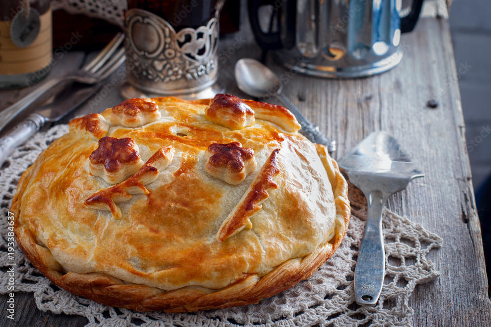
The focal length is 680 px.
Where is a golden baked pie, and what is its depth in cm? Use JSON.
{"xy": [180, 204], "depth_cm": 51.0}
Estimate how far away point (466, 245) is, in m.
0.59
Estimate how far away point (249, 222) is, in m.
0.50
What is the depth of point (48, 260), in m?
0.51
